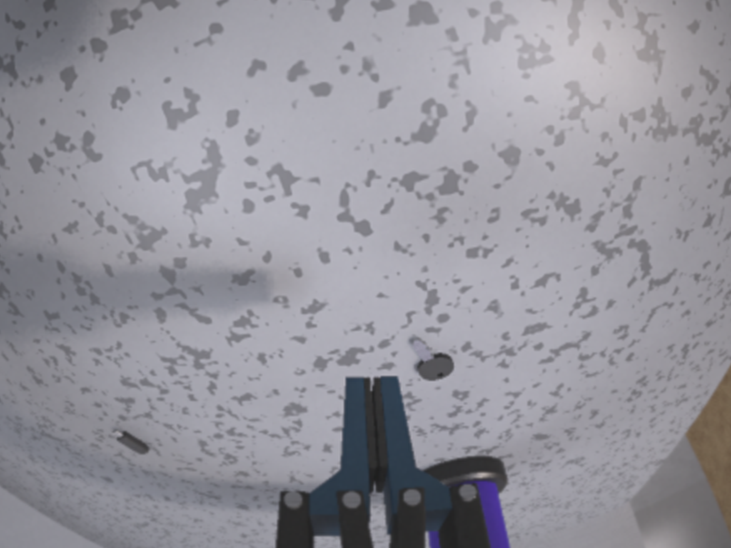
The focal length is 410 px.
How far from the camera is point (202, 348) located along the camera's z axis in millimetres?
214

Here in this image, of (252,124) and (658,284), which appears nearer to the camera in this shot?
(252,124)

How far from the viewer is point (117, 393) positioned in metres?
0.24

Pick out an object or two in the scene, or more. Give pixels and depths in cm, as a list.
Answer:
- key [431, 361]: 22.4 cm
- plug [131, 441]: 27.3 cm

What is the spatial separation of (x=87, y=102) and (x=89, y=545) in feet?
3.11

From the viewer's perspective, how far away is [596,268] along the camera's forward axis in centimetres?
19.4

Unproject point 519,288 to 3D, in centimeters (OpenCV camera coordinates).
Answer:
(8.0, 0.8, 19.9)

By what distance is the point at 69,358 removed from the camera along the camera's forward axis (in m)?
0.22

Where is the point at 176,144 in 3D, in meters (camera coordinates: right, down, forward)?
(-0.075, -0.051, 0.142)

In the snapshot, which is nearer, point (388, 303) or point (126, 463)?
point (388, 303)

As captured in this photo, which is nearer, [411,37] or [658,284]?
[411,37]

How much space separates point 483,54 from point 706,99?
4.91 inches

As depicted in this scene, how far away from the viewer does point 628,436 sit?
341mm

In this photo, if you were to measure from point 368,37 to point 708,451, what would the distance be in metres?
0.89

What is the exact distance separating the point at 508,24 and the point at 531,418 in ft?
0.89

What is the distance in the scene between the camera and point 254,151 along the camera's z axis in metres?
0.15

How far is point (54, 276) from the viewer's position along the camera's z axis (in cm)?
17.7

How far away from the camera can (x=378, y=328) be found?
0.21m
